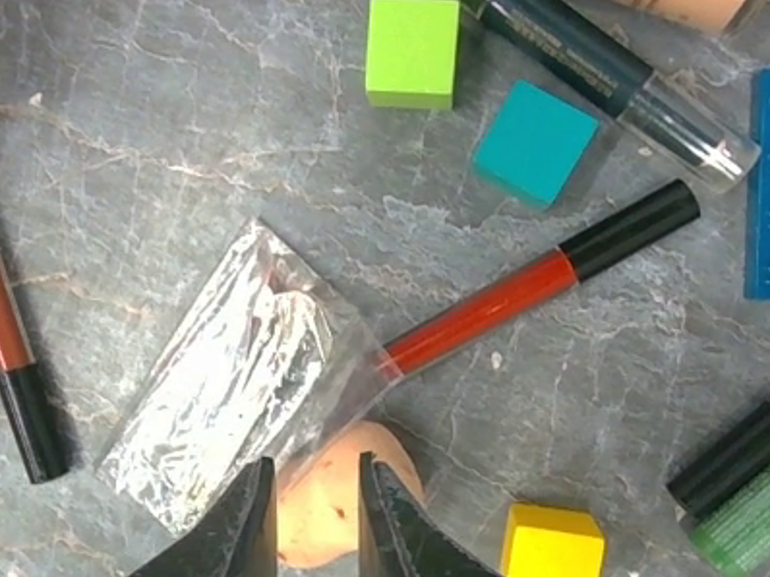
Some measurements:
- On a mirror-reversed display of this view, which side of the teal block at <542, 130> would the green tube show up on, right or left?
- Left
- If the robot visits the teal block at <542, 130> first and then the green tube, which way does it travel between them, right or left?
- Right
